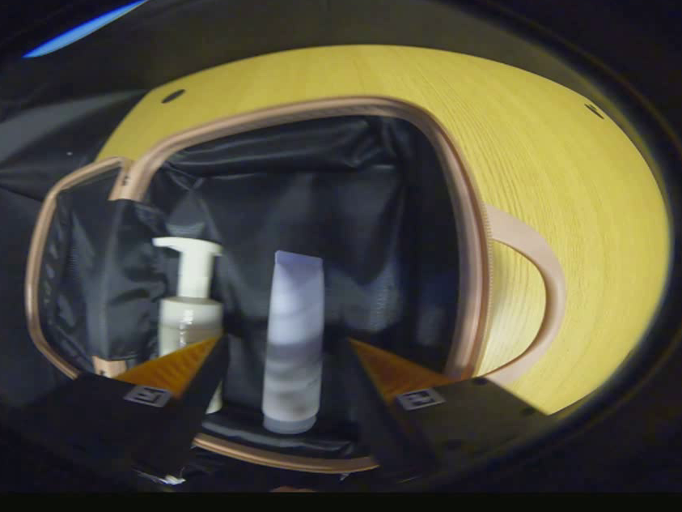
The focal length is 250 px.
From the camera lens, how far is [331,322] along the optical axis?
0.549 feet

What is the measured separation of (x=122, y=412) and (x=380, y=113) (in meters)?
0.24

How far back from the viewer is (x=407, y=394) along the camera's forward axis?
3.16 inches

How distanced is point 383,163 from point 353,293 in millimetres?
121

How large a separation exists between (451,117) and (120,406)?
1.239 ft

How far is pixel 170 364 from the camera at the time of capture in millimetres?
87

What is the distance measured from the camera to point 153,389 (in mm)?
57

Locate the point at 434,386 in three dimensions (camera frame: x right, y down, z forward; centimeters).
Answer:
(4.7, 6.3, 8.6)

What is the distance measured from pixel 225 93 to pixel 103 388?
1.573 ft

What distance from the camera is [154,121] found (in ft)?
1.03

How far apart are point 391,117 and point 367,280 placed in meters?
0.14

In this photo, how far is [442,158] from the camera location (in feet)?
0.44

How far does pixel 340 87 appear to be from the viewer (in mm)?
261

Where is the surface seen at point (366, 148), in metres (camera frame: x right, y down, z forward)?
(0.025, -0.096, 0.178)

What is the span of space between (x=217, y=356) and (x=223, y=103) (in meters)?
0.42

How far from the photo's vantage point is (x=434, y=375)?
9.9 centimetres

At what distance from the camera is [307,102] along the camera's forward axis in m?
0.15

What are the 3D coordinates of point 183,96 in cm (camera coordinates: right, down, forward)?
(-29.9, -40.7, 32.1)
